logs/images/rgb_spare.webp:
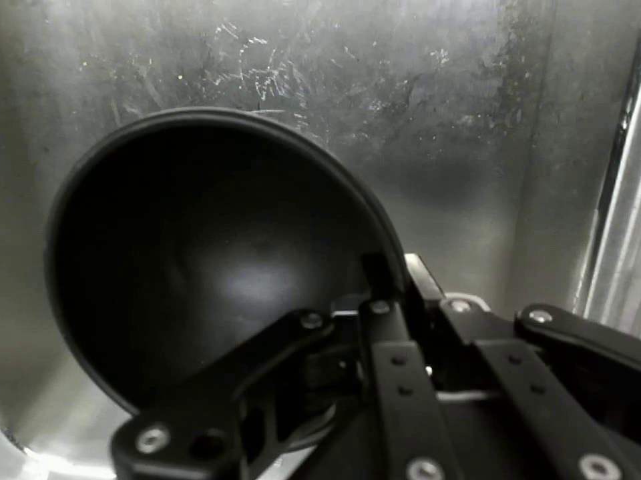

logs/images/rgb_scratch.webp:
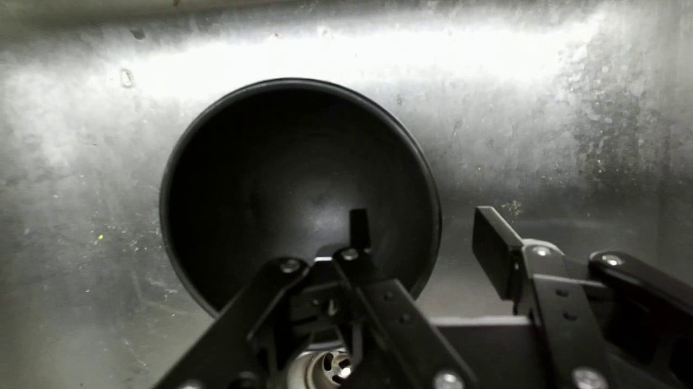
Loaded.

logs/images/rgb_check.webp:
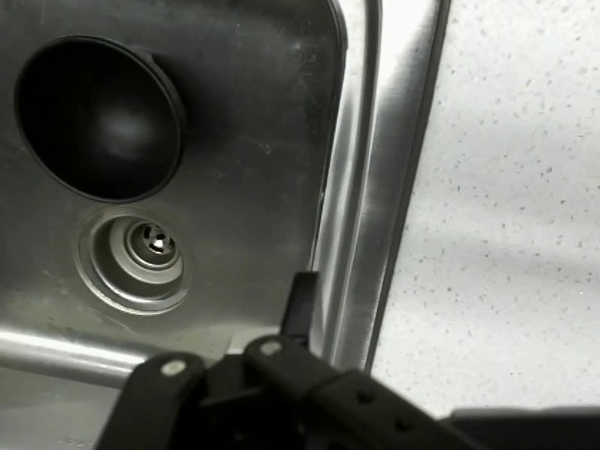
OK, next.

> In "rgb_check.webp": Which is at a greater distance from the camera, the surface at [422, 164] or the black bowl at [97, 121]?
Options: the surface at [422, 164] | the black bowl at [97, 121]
the black bowl at [97, 121]
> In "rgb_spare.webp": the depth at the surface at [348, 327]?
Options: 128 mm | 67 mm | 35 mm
128 mm
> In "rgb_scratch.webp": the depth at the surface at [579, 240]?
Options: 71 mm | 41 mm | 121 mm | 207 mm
207 mm
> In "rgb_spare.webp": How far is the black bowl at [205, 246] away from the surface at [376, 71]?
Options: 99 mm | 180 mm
180 mm
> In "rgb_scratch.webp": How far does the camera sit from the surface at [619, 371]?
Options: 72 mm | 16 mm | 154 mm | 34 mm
72 mm
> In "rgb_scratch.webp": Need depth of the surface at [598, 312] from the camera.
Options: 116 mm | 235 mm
116 mm
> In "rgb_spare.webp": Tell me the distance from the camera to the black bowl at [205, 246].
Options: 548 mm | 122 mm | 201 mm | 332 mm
201 mm
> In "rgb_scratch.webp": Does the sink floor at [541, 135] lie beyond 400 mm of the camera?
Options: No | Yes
No
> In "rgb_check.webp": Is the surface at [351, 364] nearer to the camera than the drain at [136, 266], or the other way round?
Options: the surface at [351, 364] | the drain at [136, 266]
the surface at [351, 364]
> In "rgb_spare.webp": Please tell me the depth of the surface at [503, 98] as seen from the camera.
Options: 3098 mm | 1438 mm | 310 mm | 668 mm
310 mm
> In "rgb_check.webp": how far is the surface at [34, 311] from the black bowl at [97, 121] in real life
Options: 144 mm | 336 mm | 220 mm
220 mm
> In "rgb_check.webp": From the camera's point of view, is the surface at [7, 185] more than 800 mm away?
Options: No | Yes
No
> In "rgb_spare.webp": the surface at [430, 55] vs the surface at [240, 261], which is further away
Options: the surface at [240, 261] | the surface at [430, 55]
the surface at [430, 55]
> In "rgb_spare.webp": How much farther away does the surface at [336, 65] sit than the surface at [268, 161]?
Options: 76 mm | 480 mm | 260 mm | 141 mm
141 mm
